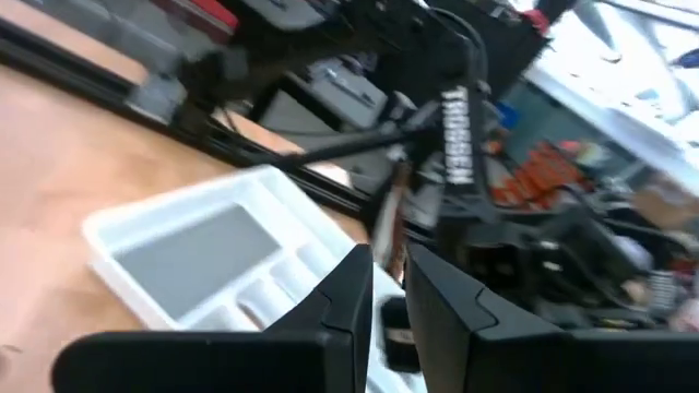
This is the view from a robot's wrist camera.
- If I'm looking through this camera, how far away is the spot at pixel (673, 197)?
- 103.2 in
- How far back from the lens is the spot at pixel (187, 108)?
- 20.3 in
- Compute the norm of the vector from the spot at pixel (212, 282) to the spot at pixel (628, 138).
- 192.3 in
- Which is further into the scene, the spot at pixel (212, 282) or the spot at pixel (619, 259)?
- the spot at pixel (212, 282)
